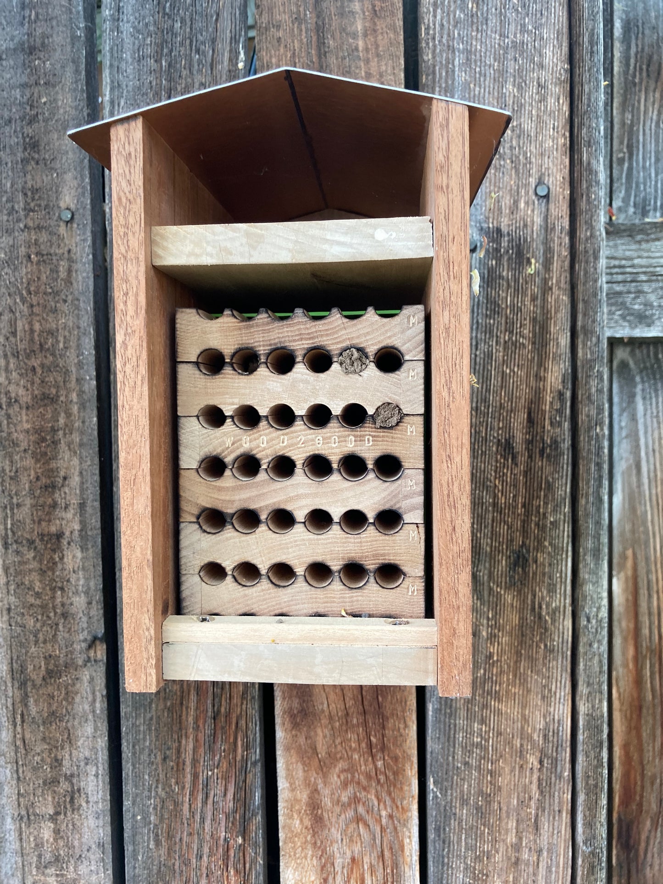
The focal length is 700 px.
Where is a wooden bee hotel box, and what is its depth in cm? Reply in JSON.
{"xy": [295, 383], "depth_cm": 26.0}
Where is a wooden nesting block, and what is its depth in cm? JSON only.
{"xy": [301, 465], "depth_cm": 26.2}
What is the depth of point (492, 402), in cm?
33.9
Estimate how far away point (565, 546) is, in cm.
33.8
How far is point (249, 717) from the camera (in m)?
0.34
